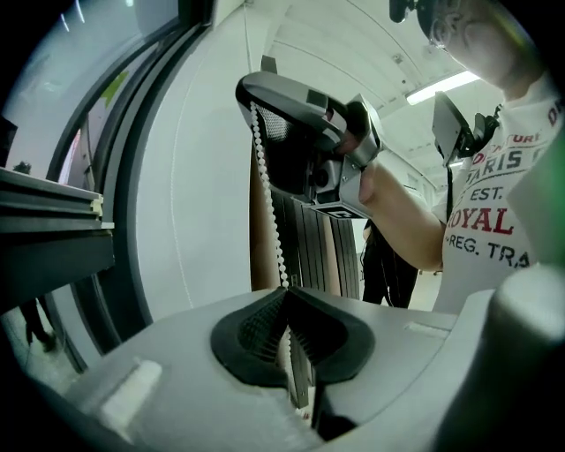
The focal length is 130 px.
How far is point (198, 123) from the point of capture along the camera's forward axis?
22.8 cm

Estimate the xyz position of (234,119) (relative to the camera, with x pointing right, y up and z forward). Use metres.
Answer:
(-0.116, 0.250, 0.258)

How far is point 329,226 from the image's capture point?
1.806 ft

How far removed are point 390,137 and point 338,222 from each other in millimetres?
3179

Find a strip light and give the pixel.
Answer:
(441,86)

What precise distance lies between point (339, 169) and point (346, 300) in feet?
0.378

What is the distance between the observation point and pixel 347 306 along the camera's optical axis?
0.070m

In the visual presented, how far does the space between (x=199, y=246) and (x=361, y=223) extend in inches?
85.64

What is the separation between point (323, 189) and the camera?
13.4 centimetres

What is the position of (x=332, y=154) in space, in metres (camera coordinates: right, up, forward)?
(0.054, 0.077, 0.133)

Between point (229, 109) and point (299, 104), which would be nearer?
point (299, 104)

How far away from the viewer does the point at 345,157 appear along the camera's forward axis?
0.121 metres

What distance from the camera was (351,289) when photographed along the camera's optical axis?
596mm

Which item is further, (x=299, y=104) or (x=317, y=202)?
(x=317, y=202)

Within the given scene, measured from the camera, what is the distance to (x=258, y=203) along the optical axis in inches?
13.64

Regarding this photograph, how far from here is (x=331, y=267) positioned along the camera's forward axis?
550 mm

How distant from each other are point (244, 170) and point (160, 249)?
9.39 inches

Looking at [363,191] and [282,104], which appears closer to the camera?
[282,104]
